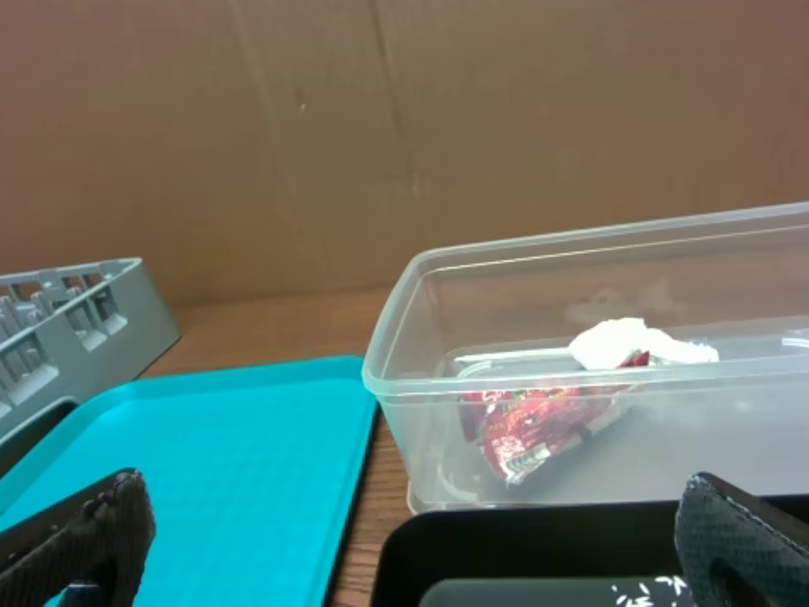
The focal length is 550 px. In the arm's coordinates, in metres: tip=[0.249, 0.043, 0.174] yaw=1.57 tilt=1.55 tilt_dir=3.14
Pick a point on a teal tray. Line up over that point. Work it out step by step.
Teal tray: at (243, 439)
Where the gripper would land: below the picture
Offset right in the picture ≈ -0.177 m
Offset up in the picture ≈ 0.280 m
Picture right, in the arm's axes = (cos(yaw), sin(yaw)) = (cos(1.57), sin(1.57)) = (0.001, 1.000)
Picture up, in the arm's axes = (-sin(yaw), cos(yaw)) = (-1.000, 0.001)
Move = offset right × picture right + offset up × picture up = -0.177 × (0.001, 1.000) + 0.280 × (-1.000, 0.001) = (-0.280, -0.177) m
Goal = tip + move = (0.249, 0.043) + (-0.280, -0.177) = (-0.031, -0.134) m
Distance to move = √((-0.280)² + (-0.177)²) = 0.331 m
Lined up before the move (within 0.02 m)? 0.331 ≥ 0.02, so no
